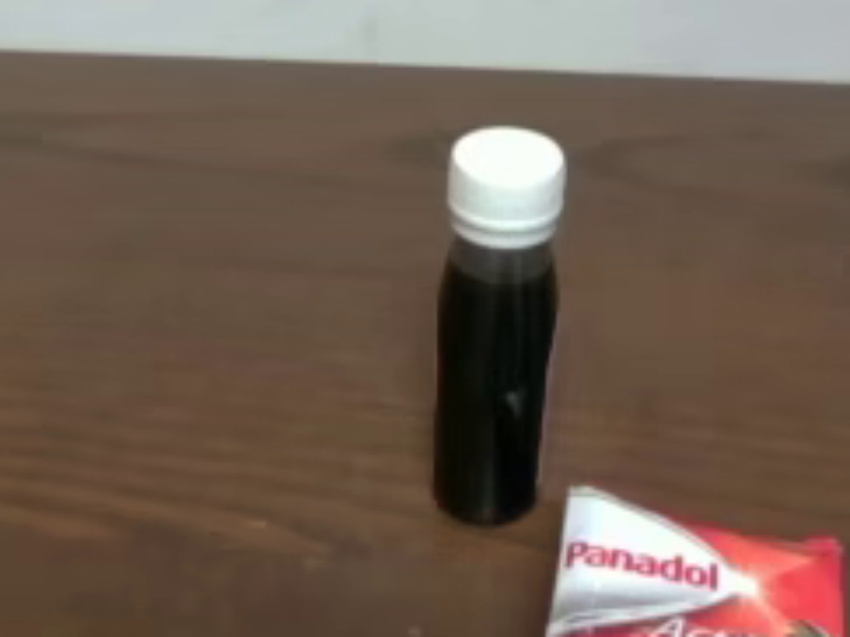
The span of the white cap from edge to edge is 2.8 centimetres.
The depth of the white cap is 28.7 centimetres.
